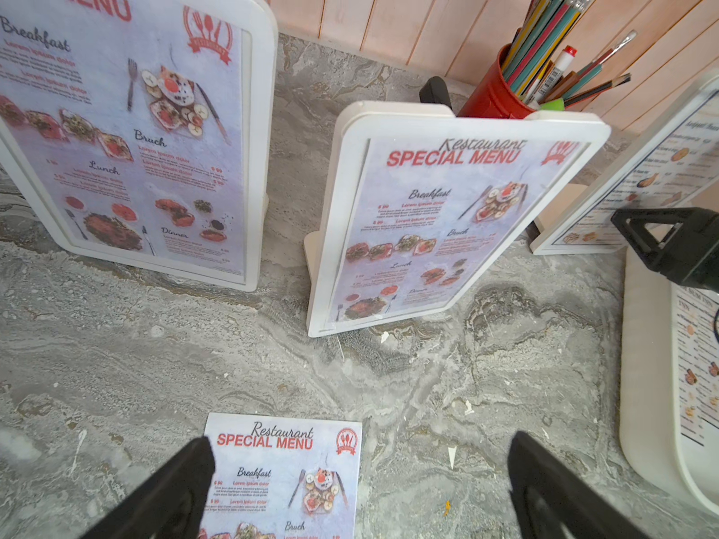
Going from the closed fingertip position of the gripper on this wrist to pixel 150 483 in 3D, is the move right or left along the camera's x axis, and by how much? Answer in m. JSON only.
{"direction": "left", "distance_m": 0.051}

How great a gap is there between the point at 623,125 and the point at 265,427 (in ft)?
2.509

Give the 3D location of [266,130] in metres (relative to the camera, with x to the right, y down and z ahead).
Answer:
(-0.051, -0.071, 0.167)

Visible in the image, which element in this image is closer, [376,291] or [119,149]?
[119,149]

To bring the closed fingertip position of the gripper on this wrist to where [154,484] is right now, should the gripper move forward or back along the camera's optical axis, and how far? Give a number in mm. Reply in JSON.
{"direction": "back", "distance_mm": 22}

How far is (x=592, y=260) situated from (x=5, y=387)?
0.652m

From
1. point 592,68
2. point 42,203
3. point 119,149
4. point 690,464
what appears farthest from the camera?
point 690,464

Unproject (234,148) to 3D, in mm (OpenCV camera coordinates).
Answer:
(-73, -66, 177)

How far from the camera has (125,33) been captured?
13.8cm

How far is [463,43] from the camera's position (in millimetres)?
450

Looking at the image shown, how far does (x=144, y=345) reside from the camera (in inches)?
10.19

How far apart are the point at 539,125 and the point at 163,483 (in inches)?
8.10

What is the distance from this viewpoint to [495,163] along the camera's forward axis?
17.2 centimetres

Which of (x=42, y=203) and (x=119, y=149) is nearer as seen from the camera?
(x=119, y=149)

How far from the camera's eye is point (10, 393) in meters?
0.226

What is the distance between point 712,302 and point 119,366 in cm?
74.8

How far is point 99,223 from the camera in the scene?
0.761ft

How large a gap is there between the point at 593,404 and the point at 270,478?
0.382m

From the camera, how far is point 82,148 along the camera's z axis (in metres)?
0.184

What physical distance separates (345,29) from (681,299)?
2.018 feet

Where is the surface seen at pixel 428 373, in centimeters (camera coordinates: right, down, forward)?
(7.4, 10.5, 32.1)

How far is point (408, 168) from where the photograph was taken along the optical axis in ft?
0.510

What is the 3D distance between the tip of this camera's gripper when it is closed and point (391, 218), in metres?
0.122

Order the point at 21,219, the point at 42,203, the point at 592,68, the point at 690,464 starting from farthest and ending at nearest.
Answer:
the point at 690,464 → the point at 592,68 → the point at 21,219 → the point at 42,203

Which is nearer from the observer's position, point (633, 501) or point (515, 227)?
point (515, 227)

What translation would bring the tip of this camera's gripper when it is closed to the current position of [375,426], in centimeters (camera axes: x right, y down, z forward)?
(1.6, 9.1, 19.7)

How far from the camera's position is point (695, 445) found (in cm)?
39.0
